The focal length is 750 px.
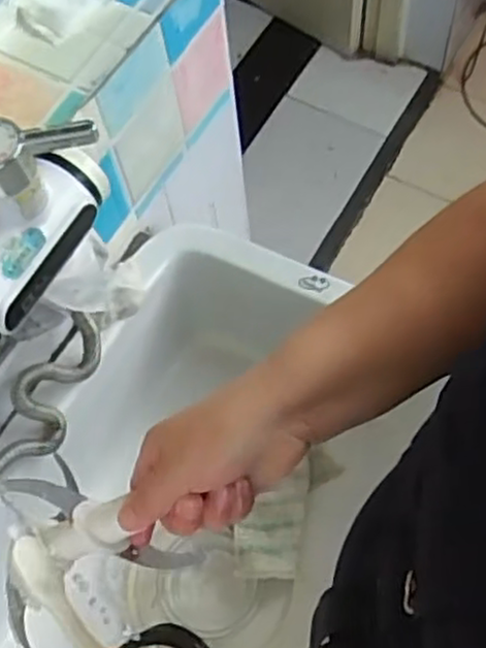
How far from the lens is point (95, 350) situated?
73.5cm

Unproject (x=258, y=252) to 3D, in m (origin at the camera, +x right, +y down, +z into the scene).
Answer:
(0.017, -0.075, 0.791)

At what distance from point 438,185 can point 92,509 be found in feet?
4.58

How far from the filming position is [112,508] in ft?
1.48

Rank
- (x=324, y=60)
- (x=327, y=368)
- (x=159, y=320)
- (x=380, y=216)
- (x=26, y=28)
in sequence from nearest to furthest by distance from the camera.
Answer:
1. (x=327, y=368)
2. (x=26, y=28)
3. (x=159, y=320)
4. (x=380, y=216)
5. (x=324, y=60)

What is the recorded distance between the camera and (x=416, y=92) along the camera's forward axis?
5.834ft

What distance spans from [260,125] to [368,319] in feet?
4.68

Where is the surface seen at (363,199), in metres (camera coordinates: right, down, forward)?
(0.269, -0.276, 1.672)

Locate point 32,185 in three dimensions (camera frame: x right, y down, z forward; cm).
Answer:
(-14.4, -9.5, 53.1)

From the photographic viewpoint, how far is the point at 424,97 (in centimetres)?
177.6

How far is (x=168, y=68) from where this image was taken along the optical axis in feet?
2.36

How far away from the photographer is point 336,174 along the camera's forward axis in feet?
5.59

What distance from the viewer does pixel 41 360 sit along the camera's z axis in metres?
0.74

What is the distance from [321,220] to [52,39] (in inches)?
40.47

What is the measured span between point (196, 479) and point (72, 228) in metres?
0.24

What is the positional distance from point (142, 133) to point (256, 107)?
108.3 cm

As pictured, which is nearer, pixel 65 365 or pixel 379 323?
pixel 379 323

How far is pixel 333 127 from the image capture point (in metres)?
1.75

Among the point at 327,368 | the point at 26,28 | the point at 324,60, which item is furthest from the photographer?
the point at 324,60

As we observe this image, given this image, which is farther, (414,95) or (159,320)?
(414,95)

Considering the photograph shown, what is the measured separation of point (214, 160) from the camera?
0.94m

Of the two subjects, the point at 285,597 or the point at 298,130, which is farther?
the point at 298,130

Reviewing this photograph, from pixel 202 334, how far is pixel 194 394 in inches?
3.06
